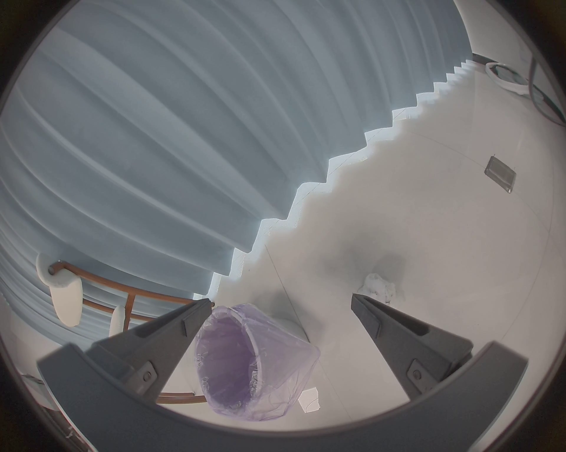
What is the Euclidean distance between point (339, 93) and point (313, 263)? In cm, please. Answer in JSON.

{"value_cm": 54.4}

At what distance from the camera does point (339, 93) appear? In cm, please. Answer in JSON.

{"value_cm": 35.2}

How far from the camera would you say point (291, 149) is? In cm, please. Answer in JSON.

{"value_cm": 44.5}

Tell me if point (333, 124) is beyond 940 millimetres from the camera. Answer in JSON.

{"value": false}

